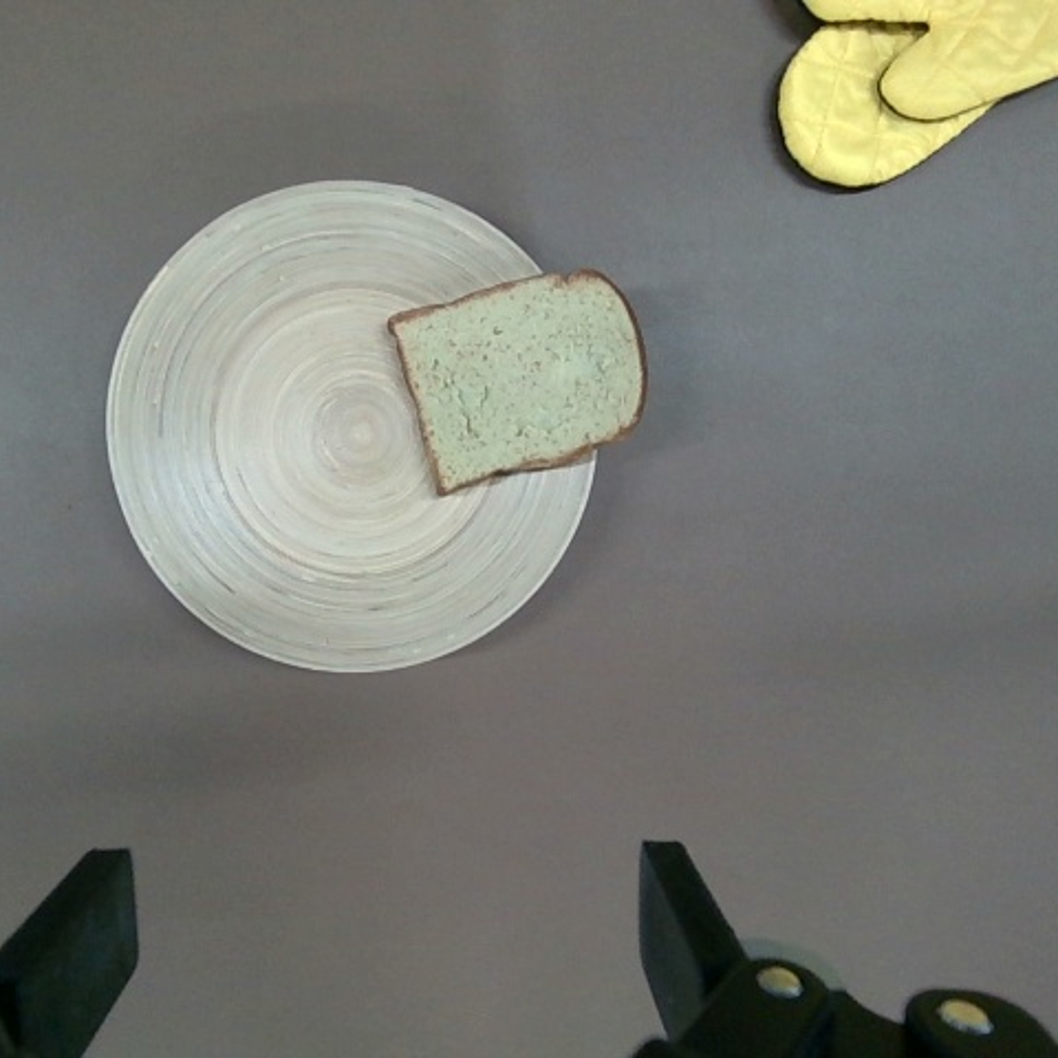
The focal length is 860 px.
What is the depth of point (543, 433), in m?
0.513
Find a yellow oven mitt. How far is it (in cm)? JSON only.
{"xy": [935, 65], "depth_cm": 50.5}
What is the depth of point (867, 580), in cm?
56.5
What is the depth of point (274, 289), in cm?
53.4
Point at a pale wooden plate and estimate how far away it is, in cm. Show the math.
Position in the image: (285, 463)
Opposite edges: (272, 195), (409, 664)
Size in the image = √((409 − 272)² + (664 − 195)²) = 489 px
Real size ≈ 30.2 cm
Distance from the camera = focal length × real size / size in the image = 860 × 30.2 / 489 = 53.1 cm
